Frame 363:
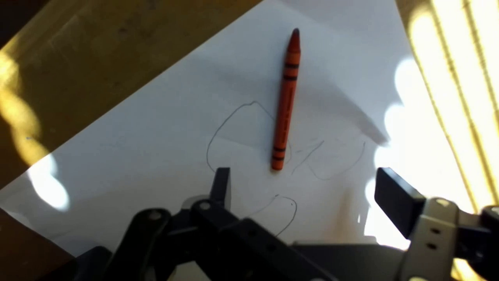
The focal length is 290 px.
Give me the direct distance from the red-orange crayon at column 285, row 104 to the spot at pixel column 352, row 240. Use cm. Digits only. 13.2
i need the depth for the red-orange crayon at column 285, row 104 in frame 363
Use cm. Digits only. 16.6
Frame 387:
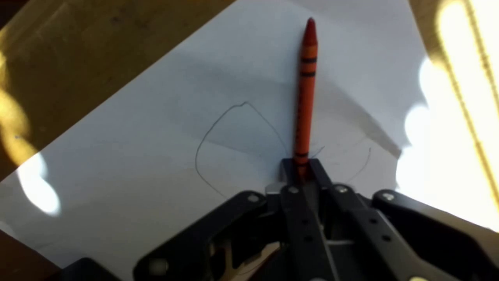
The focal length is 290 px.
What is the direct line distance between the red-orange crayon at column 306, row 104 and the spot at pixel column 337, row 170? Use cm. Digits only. 4.8
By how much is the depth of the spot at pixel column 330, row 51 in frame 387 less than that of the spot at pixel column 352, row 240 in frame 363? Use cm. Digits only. 8.7
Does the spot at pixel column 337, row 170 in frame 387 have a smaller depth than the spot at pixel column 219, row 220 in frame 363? no
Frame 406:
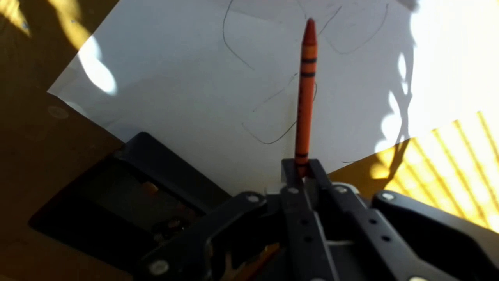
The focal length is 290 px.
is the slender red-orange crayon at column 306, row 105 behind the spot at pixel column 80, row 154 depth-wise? no
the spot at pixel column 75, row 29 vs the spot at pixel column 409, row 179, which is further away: spot at pixel column 409, row 179
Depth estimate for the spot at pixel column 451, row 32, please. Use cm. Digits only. 18.0
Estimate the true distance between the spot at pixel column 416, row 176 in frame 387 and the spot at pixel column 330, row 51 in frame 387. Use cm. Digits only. 9.6
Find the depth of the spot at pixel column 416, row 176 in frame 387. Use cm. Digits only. 17.4
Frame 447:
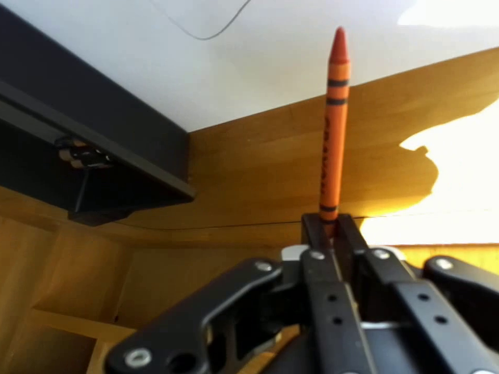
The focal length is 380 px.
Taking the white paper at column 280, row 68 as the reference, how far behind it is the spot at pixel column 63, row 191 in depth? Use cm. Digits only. 15.4
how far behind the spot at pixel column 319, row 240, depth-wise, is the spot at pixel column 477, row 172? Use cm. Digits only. 12.1
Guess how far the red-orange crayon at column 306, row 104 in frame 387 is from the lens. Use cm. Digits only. 14.9
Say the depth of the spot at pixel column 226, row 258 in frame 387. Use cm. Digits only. 10.3
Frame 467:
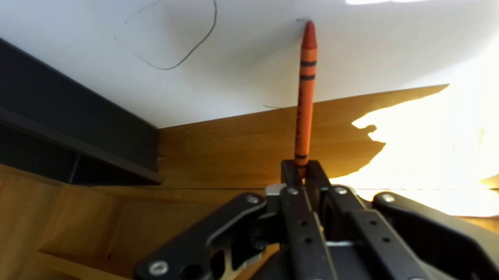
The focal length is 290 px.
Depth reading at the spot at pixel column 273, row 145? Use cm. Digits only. 26.0
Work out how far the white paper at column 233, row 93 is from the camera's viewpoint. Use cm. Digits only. 19.2
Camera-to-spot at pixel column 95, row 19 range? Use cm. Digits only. 14.8
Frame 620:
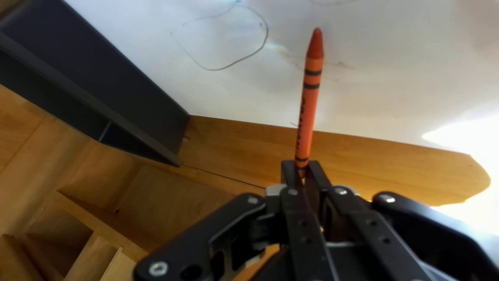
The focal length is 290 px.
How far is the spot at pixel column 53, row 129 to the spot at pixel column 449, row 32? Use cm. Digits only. 73.1
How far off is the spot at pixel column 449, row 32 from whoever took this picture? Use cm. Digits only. 10.0
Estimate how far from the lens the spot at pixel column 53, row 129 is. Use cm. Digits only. 62.9
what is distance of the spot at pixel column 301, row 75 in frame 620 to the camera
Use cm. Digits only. 15.6
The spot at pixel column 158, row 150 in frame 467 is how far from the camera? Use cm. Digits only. 26.1
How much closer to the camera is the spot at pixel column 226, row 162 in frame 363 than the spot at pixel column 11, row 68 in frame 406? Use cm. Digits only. 3.6
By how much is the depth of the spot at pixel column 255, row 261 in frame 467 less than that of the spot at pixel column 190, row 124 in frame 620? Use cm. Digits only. 19.2
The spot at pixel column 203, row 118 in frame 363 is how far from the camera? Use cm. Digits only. 17.3
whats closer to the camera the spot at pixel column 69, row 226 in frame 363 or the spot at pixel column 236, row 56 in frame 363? spot at pixel column 236, row 56 in frame 363
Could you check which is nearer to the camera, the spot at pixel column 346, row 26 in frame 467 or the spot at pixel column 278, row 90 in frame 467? spot at pixel column 346, row 26 in frame 467
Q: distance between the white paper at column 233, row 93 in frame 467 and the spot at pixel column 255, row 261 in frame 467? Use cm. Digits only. 11.0
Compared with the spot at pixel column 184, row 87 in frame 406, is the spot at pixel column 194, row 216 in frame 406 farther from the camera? yes
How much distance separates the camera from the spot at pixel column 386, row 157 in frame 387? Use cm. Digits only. 16.8
